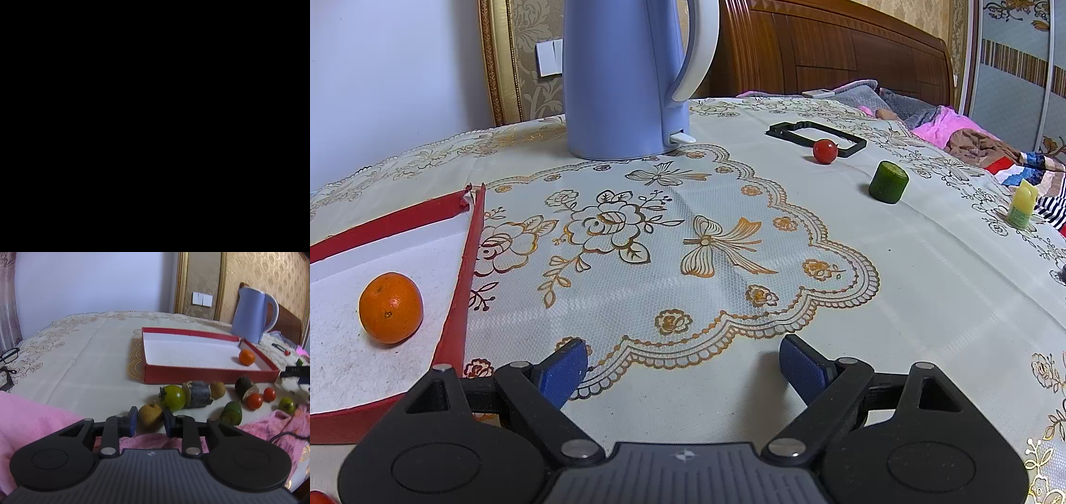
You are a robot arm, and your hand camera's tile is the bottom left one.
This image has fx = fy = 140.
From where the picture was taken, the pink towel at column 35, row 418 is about 13 centimetres away.
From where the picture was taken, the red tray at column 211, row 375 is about 22 centimetres away.
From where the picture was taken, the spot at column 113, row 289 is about 84 centimetres away.
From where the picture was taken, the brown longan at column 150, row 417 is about 14 centimetres away.
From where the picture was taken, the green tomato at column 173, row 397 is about 16 centimetres away.
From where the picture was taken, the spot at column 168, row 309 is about 100 centimetres away.
